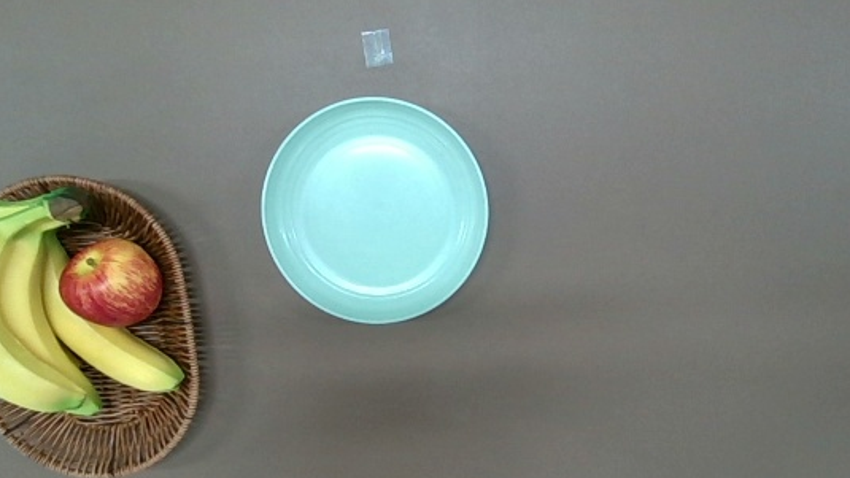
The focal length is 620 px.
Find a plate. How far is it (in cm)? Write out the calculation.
Pixel: (375, 208)
Endpoints: (262, 210), (488, 210)
Span in the image = 488 - 262 = 226 px
Actual span ~ 19.7 cm
Depth = focal length * actual span / span in the image = 620 * 19.7 / 226 = 54.0 cm
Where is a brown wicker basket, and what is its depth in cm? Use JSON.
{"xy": [139, 426], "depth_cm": 58.6}
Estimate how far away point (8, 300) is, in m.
0.490
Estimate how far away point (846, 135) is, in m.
0.548
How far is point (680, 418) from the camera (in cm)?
59.4
